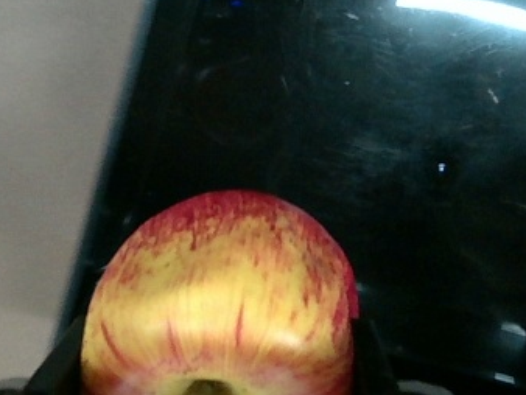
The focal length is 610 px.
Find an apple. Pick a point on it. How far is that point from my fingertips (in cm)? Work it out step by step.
Where the fingertips would meet: at (223, 365), depth ≈ 16.4 cm
Apple: at (221, 346), depth ≈ 12.1 cm
Forward = object depth − fingertip depth = 12.1 − 16.4 = -4.3 cm
Right of the fingertips ≈ 0.2 cm
Down from the fingertips ≈ -2.0 cm
Distance = √(forward² + right² + down²) = √((-4.3)² + 0.2² + (-2.0)²) = 4.7 cm
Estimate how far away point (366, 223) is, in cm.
32.8
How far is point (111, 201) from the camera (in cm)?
24.1
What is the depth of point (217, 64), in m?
0.304
